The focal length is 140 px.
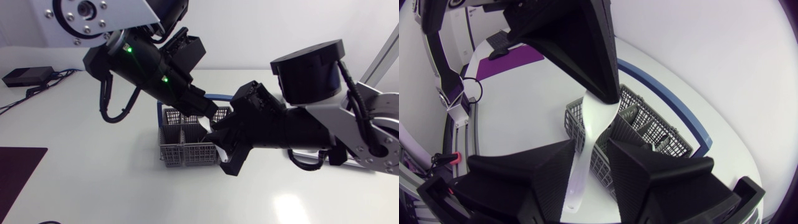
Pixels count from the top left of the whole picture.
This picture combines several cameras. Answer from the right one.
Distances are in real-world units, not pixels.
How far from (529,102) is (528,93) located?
0.045m

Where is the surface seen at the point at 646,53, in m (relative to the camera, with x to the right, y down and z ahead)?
(0.331, -0.313, 0.785)

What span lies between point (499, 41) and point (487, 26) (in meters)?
0.567

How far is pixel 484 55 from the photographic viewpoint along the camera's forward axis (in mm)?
639

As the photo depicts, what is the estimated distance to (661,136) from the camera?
270mm

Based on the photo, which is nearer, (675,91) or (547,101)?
(547,101)

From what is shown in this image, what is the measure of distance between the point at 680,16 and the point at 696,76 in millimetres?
314

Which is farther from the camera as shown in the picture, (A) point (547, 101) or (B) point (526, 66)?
(B) point (526, 66)

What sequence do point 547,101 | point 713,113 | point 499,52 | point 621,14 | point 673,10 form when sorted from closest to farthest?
point 547,101, point 713,113, point 673,10, point 499,52, point 621,14

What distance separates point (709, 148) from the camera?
0.114 meters

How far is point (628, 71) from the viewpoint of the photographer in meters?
0.188

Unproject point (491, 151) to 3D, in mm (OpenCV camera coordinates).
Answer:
(-261, 119, 284)

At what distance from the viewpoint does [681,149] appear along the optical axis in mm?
230

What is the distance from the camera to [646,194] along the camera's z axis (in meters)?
0.038

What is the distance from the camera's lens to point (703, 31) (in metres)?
0.432

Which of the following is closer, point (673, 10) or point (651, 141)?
point (651, 141)

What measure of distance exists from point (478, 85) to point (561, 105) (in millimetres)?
393

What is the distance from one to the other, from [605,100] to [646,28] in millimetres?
815

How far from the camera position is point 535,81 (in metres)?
0.494

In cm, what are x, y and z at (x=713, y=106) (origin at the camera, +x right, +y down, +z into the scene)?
(59.8, 0.9, 50.9)

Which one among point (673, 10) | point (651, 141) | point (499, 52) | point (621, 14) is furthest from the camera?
point (621, 14)

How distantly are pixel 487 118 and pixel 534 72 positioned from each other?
10.52 inches

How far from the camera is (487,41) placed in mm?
807
